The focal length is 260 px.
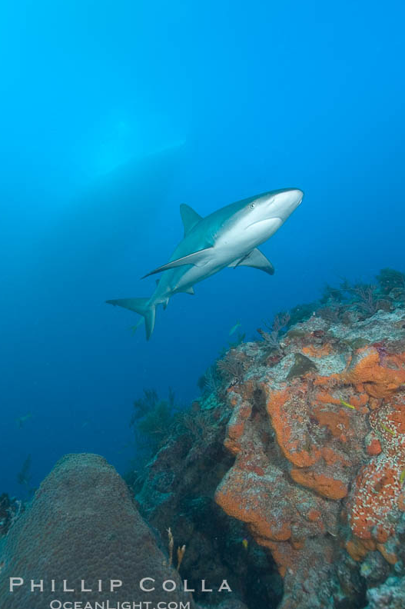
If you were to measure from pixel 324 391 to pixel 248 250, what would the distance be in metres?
3.26

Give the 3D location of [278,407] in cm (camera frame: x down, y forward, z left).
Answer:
(129, 326, -95)

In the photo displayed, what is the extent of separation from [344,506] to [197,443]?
2368 millimetres

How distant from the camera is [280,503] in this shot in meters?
3.27

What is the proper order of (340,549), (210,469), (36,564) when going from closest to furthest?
(36,564), (340,549), (210,469)

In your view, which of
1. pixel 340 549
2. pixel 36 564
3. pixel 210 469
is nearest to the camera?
pixel 36 564

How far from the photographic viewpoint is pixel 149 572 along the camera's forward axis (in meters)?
2.45

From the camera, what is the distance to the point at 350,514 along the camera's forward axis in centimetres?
274

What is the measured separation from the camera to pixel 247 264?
6.89 metres

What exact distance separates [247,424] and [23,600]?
2.91 metres

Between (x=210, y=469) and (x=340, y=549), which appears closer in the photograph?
(x=340, y=549)

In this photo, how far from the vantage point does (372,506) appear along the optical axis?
8.71 ft

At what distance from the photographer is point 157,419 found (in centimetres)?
1101

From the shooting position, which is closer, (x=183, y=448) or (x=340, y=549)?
(x=340, y=549)

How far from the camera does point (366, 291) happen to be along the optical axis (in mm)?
5468

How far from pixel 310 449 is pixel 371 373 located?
115 cm

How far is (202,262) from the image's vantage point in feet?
19.6

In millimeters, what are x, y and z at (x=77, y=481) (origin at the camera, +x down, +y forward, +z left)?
(2221, 3232, 1568)

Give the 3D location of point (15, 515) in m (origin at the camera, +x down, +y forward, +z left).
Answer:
(3.46, 4.20, 3.06)

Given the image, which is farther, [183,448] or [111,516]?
[183,448]

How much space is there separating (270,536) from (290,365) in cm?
206

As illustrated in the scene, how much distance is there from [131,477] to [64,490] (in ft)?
23.9

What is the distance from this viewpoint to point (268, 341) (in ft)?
14.2
